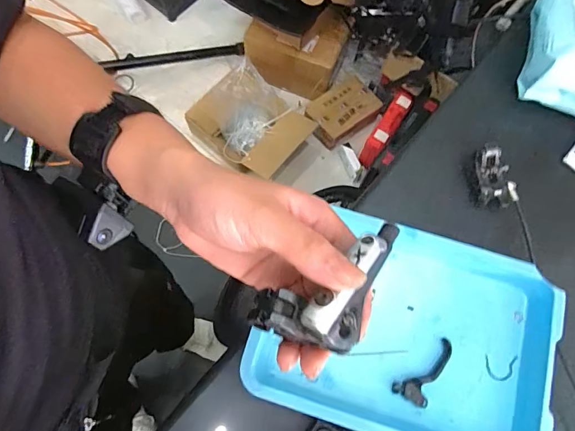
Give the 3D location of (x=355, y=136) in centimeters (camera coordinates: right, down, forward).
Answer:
(26.1, -30.6, 153.8)

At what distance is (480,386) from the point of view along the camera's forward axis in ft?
1.478

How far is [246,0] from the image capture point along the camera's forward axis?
1.264 m

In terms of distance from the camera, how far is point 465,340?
46.7cm

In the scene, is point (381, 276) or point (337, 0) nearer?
point (381, 276)

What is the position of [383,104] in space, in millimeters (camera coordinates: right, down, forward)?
(356, -412, 1477)

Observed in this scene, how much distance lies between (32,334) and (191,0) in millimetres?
1672

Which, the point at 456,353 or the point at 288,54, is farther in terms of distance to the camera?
the point at 288,54

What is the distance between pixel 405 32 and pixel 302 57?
344 mm

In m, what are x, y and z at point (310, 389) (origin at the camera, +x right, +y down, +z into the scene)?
(0.025, 0.193, 0.439)

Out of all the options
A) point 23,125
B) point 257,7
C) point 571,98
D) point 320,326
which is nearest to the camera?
point 320,326

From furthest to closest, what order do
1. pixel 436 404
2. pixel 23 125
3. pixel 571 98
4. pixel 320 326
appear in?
pixel 571 98 > pixel 436 404 > pixel 23 125 > pixel 320 326

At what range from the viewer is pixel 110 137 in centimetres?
26.3

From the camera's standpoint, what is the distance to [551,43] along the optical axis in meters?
0.513

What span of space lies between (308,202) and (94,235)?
15.0cm

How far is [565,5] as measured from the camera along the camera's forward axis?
1.753ft

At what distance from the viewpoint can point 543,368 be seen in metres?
0.442

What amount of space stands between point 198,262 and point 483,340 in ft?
3.240

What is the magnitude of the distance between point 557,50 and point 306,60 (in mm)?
965

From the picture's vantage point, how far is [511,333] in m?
0.466

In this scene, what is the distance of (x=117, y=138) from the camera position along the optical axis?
0.870 ft

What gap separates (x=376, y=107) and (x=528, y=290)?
1.123 m

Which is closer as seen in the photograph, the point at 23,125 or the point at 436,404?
the point at 23,125
